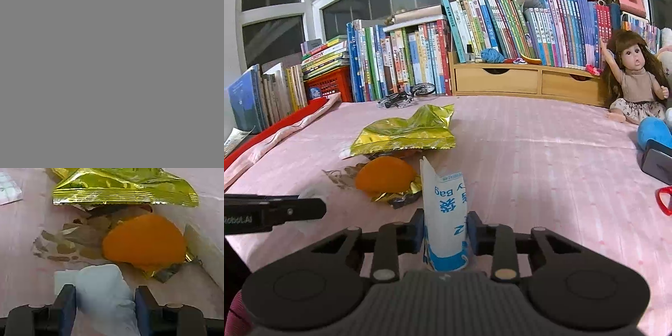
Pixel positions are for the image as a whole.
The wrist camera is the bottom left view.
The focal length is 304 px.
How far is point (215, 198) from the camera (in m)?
0.414
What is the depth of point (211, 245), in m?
0.256
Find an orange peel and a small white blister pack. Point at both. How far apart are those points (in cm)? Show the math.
Orange peel: at (144, 244), depth ≈ 22.4 cm
Small white blister pack: at (1, 187), depth ≈ 27.1 cm
Offset across the image ≈ 13.5 cm
Depth offset = 27.1 − 22.4 = 4.7 cm
Straight-line distance = √(offset across the image² + depth offset²) = √(13.5² + 4.7²) = 14.3 cm
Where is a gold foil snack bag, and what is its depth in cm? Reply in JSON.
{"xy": [113, 175], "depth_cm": 25.1}
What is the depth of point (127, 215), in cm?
24.8
